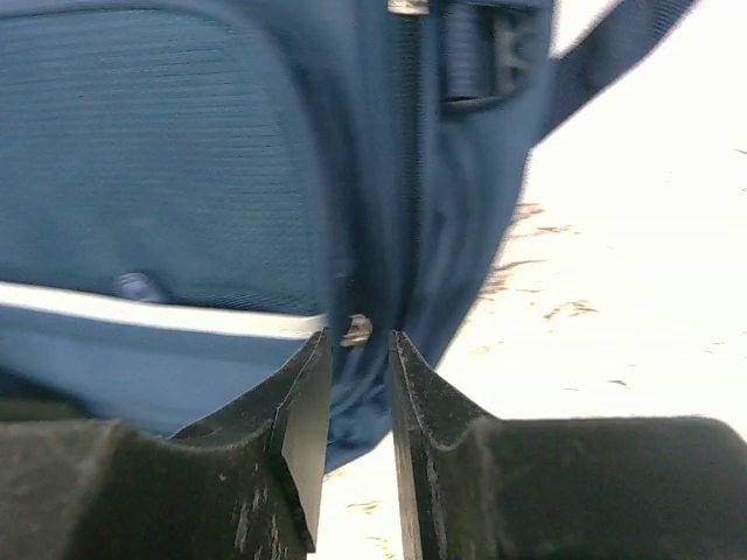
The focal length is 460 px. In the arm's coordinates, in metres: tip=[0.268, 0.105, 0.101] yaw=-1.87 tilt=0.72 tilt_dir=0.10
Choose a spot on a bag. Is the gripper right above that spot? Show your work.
Bag: at (237, 177)
Spot straight below the gripper: (370, 333)
Gap right in the image ≈ -0.032 m
Gap up in the image ≈ 0.053 m
Image right, in the arm's axes = (cos(yaw), sin(yaw)) = (cos(-1.87), sin(-1.87)) = (-0.295, -0.956)
Image up, in the arm's axes = (-sin(yaw), cos(yaw)) = (0.956, -0.295)
Move = gap right × image right + gap up × image up = -0.032 × (-0.295, -0.956) + 0.053 × (0.956, -0.295) = (0.060, 0.015) m
Goal = tip + move = (0.268, 0.105) + (0.060, 0.015) = (0.328, 0.120) m
Length of the move = √(0.060² + 0.015²) = 0.062 m
Lined up (within 0.02 m)? 0.062 ≥ 0.02, so no
